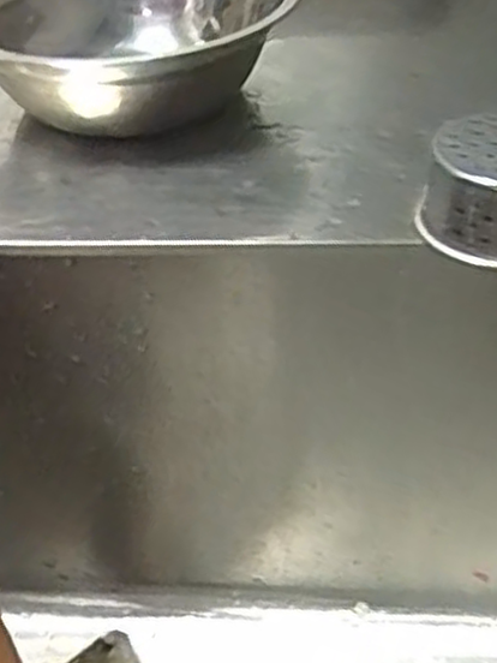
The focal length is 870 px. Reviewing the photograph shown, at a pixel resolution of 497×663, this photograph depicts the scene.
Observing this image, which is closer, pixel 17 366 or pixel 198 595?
pixel 17 366

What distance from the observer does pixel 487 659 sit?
0.514 meters

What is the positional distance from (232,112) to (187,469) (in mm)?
205

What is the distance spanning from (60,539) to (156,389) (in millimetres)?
141

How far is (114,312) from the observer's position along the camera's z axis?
16.47 inches

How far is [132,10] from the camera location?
1.663 ft

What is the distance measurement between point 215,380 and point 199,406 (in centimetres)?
1.7

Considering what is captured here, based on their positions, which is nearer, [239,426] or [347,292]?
[347,292]

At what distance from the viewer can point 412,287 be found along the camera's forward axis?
1.294 feet

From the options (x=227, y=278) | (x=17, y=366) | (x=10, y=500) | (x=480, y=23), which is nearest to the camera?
(x=227, y=278)

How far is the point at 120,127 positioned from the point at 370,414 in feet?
0.656

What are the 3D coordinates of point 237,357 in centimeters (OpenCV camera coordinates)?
(-0.6, 1.3, 43.8)

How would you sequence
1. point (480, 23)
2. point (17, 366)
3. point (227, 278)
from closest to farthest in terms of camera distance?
point (227, 278) → point (17, 366) → point (480, 23)

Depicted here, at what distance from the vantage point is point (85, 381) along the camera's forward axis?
450 mm

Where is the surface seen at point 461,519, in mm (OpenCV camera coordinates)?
(119, 105, 488)

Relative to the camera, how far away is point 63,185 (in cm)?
42.6

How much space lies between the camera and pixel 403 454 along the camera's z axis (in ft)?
1.545

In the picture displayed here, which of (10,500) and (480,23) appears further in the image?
(480,23)

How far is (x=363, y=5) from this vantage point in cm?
67.5

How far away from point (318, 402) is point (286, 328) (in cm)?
5.5

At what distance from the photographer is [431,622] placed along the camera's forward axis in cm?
52.0

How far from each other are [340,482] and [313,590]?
90 millimetres

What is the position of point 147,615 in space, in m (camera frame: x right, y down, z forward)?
(-0.062, 0.174, 0.544)
